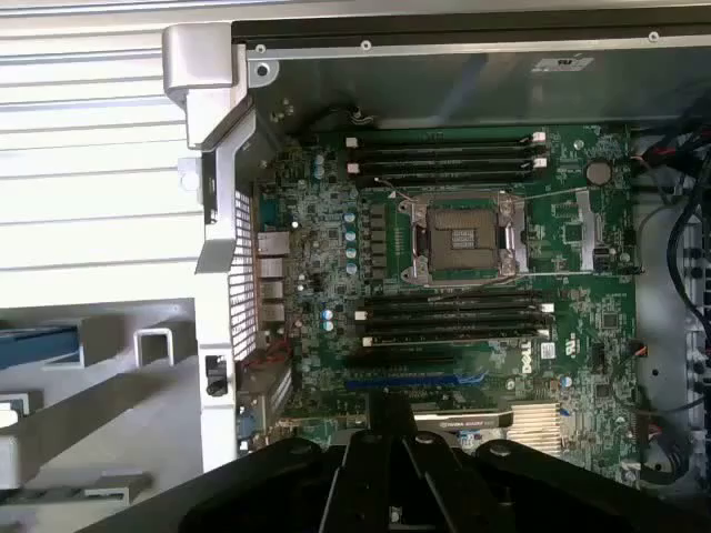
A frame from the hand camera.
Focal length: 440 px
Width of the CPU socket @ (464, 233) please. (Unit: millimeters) My estimate is 87 millimeters.
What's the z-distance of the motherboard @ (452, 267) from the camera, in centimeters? The motherboard @ (452, 267) sits about 35.7 centimeters away.
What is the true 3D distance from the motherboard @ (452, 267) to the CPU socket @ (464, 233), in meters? Estimated: 0.029 meters.
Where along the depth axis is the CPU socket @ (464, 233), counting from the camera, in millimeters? Around 357 millimeters.
